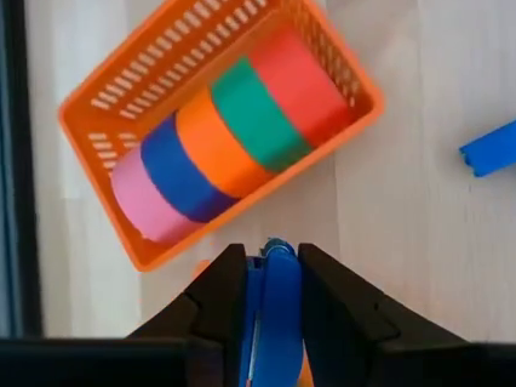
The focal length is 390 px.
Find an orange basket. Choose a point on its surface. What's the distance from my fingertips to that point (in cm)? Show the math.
Where the fingertips would meet: at (268, 262), depth ≈ 11.0 cm
Orange basket: at (144, 61), depth ≈ 22.9 cm
Ahead = object depth - fingertip depth = 22.9 - 11.0 = 11.9 cm
Right of the fingertips ≈ -6.1 cm
Down from the fingertips ≈ -9.6 cm
Total distance = √(ahead² + right² + down²) = √(11.9² + (-6.1)² + (-9.6)²) = 16.5 cm
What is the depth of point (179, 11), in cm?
20.9
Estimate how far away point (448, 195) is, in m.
0.210
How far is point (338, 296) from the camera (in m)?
0.073
